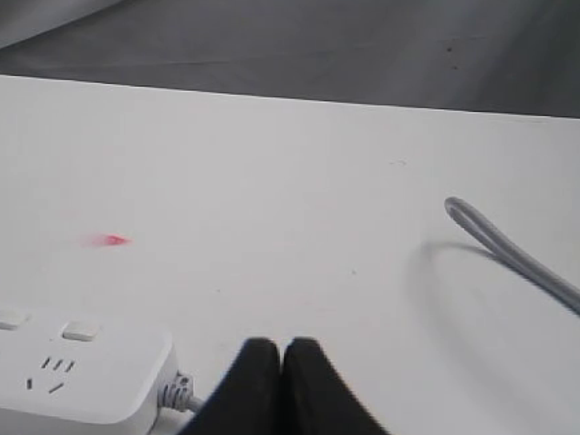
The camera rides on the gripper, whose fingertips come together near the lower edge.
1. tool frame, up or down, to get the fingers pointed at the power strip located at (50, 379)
Down.
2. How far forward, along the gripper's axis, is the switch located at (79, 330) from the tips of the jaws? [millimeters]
About 209 mm.
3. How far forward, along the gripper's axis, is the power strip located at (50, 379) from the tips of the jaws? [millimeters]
About 175 mm.
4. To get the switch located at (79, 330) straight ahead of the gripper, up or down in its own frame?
Down.
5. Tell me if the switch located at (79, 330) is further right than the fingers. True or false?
False.
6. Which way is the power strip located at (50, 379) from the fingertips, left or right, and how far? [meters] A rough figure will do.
0.11 m left.
